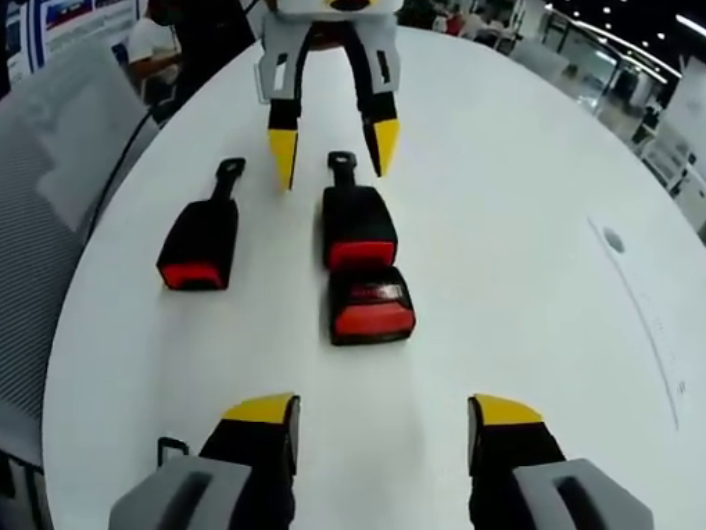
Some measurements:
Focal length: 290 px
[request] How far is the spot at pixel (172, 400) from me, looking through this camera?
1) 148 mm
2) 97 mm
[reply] 1) 148 mm
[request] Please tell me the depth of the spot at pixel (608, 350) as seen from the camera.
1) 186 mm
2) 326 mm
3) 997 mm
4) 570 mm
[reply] 1) 186 mm
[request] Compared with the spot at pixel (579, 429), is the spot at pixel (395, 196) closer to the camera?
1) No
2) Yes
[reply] 1) No
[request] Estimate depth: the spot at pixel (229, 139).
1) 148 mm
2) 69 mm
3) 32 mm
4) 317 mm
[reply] 4) 317 mm
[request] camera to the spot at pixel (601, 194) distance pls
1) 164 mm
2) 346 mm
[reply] 2) 346 mm
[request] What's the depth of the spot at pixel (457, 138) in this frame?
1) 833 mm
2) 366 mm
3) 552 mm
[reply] 2) 366 mm
